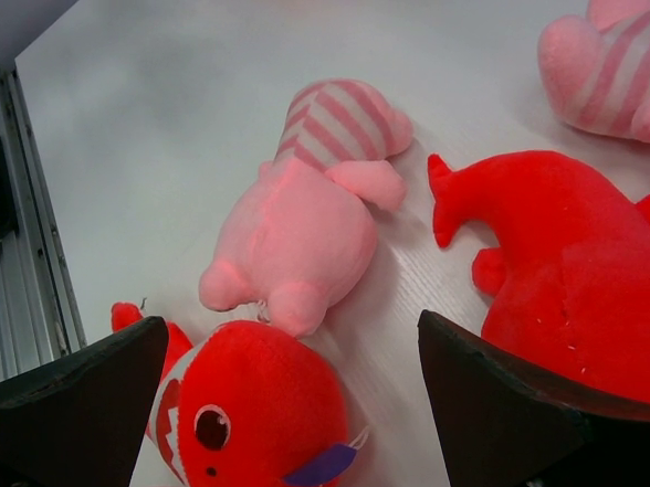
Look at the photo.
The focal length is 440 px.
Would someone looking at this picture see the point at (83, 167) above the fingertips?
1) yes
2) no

1

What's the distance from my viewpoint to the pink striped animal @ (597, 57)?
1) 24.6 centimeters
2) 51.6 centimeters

1

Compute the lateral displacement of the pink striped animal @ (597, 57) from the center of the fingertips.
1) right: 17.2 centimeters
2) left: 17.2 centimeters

1

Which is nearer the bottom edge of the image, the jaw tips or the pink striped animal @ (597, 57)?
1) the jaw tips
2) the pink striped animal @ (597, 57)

1

